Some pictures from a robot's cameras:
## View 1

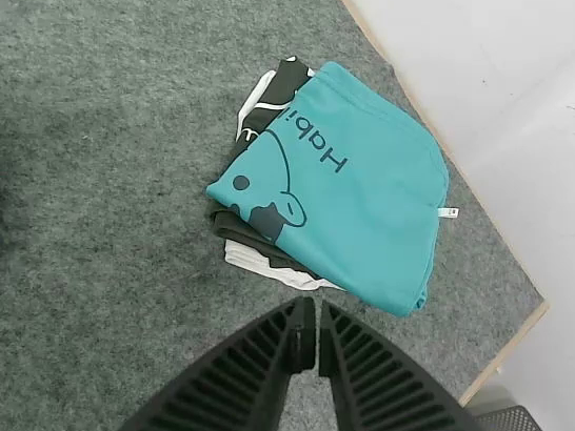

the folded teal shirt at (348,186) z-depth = 32.4 centimeters
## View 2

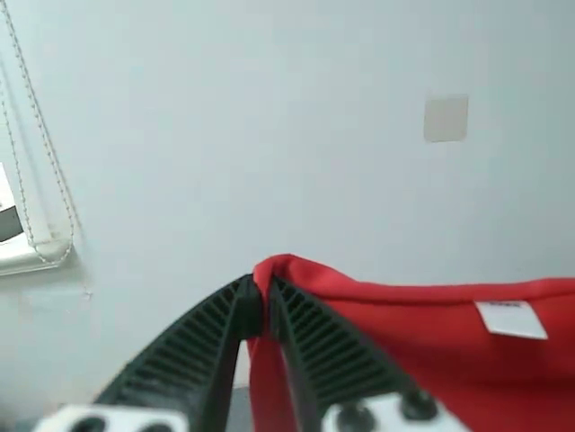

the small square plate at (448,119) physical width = 5.8 centimeters
